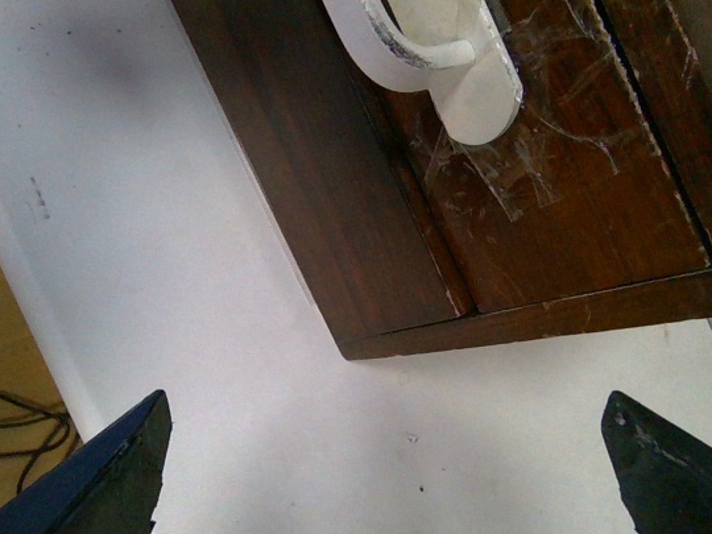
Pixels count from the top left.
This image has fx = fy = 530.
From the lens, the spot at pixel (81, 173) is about 0.254 m away.
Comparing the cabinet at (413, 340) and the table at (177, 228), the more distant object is the table.
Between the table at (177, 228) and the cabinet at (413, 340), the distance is 0.135 m.
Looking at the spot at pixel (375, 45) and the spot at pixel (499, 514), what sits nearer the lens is the spot at pixel (375, 45).
